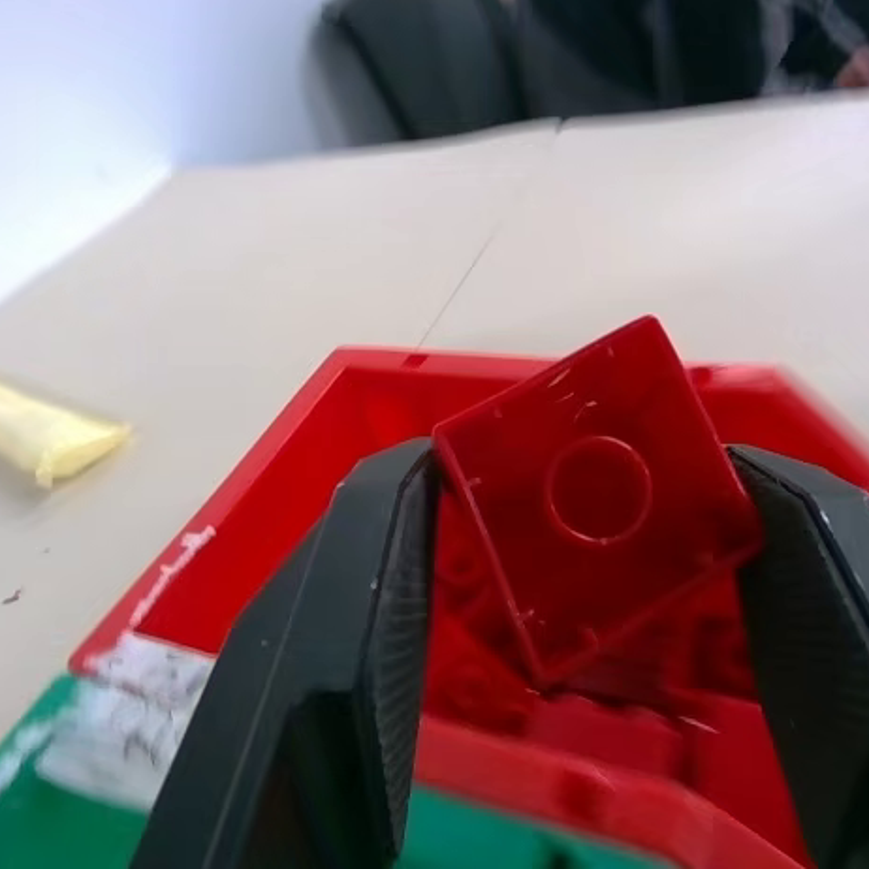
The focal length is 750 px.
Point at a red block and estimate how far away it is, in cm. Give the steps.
Pixel: (597, 484)
Endpoints: (535, 376), (653, 613)
Span in the image = √((653 - 535)² + (613 - 376)²) = 265 px
True span ≈ 3.3 cm
Depth = focal length · true span / span in the image = 750 · 3.3 / 265 = 9.3 cm
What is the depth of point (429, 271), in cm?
46.1
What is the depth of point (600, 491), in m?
0.092
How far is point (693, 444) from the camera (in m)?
0.091
